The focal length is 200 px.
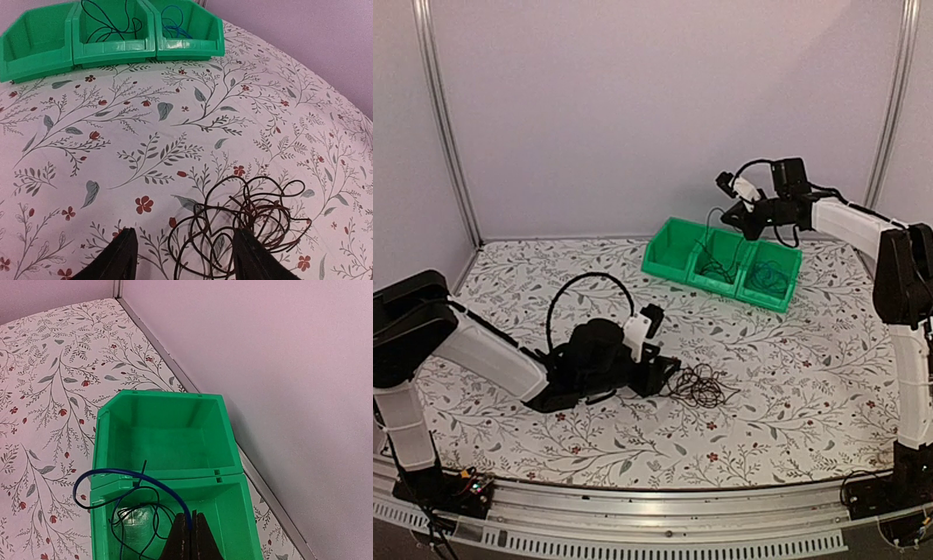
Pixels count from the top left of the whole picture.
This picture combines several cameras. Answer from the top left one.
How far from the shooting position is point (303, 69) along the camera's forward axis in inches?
17.36

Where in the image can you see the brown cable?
(250, 225)

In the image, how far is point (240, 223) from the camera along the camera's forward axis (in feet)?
0.542

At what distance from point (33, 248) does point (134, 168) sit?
12.3 cm

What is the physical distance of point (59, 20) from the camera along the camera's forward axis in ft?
0.963

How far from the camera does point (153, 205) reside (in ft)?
0.545

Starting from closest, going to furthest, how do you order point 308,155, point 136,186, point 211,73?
point 136,186
point 308,155
point 211,73

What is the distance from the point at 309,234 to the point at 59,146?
281mm

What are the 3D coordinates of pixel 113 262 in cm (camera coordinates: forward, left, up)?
(6.6, 2.8, -5.0)

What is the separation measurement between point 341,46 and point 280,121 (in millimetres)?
391

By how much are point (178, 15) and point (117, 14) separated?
132mm

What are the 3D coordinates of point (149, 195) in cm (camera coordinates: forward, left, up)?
(17.1, 3.1, -5.2)

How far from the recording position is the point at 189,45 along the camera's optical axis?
29.1cm

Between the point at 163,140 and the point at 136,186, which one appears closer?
the point at 136,186

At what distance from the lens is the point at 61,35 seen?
1.051ft

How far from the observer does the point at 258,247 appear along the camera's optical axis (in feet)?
0.236

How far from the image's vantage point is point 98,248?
0.433 ft

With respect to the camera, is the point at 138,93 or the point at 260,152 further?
the point at 138,93
